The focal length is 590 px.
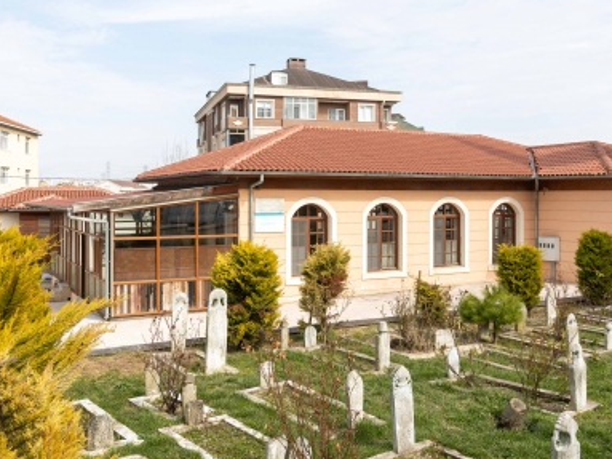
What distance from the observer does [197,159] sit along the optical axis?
21.0 m

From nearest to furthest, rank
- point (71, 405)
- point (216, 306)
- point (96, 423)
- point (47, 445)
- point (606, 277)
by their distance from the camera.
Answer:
point (47, 445)
point (71, 405)
point (96, 423)
point (216, 306)
point (606, 277)

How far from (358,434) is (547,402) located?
3.06m

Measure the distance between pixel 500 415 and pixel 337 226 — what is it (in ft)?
32.6

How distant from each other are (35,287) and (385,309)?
12971mm

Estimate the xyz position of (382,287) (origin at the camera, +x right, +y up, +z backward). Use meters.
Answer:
(2.27, -1.70, -17.78)

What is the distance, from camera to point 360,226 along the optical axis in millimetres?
17326

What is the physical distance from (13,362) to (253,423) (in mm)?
5351

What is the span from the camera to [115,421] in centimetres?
747

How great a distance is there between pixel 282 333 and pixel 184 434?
4.55 meters

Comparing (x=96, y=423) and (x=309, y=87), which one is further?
(x=309, y=87)

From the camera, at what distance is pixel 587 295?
51.9ft

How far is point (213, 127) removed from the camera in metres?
47.9

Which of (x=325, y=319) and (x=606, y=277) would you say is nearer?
(x=325, y=319)

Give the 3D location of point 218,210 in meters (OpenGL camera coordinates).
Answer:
(-2.32, 0.52, -15.33)

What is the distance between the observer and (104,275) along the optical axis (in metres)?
13.8

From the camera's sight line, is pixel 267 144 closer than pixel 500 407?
No

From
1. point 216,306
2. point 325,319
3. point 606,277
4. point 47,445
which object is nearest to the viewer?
point 47,445

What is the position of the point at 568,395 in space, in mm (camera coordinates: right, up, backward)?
(3592, -2271, -8330)

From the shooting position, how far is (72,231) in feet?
58.5

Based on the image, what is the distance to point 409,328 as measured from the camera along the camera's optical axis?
36.8 ft

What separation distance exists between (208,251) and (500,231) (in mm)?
10495

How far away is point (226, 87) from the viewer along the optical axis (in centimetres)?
4264
